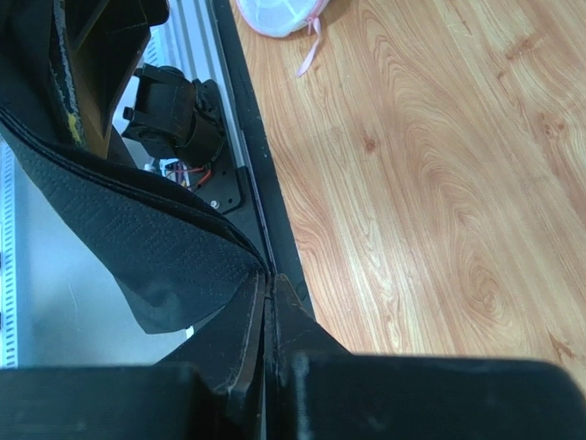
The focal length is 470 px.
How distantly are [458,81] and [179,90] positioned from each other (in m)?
0.292

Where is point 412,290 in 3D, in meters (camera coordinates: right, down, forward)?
(0.115, 0.068, 0.458)

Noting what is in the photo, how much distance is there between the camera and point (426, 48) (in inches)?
20.35

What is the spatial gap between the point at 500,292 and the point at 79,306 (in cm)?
56.9

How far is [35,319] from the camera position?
717mm

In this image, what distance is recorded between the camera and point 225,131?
2.003 feet

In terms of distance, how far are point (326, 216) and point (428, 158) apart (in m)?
0.122

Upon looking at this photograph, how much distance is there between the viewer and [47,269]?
73.1 centimetres

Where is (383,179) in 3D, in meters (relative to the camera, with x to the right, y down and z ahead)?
(0.095, -0.042, 0.501)

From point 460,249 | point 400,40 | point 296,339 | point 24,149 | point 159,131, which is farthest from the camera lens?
point 400,40

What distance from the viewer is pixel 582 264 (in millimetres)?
400

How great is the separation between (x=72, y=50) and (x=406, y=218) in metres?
0.393

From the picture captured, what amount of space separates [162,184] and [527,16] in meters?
0.476

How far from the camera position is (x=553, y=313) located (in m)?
0.400

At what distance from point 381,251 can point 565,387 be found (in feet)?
1.492

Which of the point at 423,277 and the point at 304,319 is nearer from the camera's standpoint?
the point at 304,319

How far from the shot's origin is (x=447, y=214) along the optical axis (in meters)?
0.462

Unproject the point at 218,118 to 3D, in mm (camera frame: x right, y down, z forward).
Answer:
(-98, -133, 607)

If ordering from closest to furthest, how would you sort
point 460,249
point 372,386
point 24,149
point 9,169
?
1. point 372,386
2. point 24,149
3. point 460,249
4. point 9,169

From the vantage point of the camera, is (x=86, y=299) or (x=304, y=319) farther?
(x=86, y=299)

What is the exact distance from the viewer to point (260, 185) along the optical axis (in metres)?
0.574

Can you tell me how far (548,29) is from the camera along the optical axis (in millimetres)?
463
